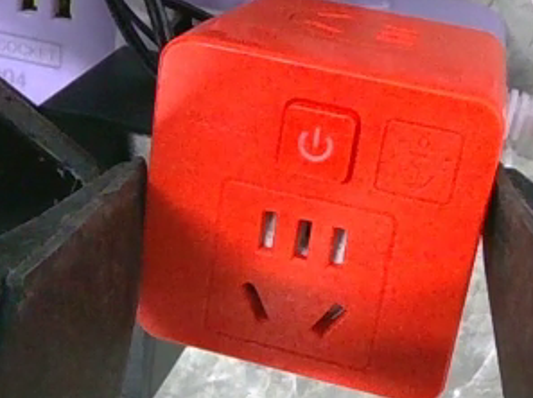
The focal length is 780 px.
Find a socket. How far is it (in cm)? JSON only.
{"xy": [322, 171], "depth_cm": 13.1}
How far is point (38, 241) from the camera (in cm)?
10.3
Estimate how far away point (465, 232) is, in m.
0.129
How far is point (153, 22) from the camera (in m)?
0.183
